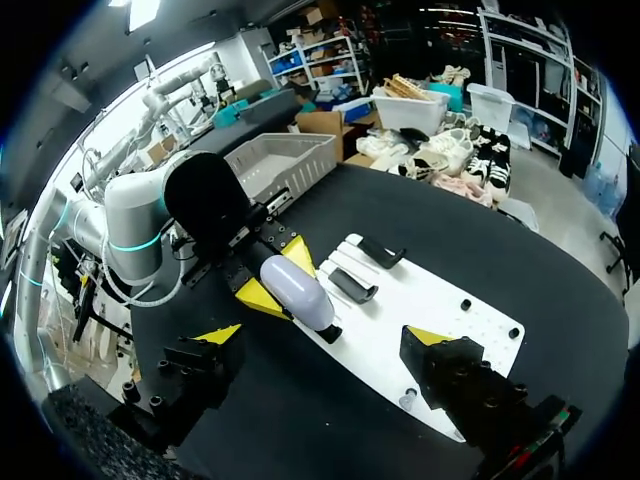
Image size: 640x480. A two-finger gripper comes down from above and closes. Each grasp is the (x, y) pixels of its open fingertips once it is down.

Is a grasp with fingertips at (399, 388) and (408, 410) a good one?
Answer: Yes

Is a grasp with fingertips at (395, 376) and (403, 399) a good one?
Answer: No

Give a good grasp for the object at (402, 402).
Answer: [[403, 375], [405, 422]]

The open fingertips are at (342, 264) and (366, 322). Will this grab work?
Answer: No

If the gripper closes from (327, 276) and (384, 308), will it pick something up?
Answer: Yes

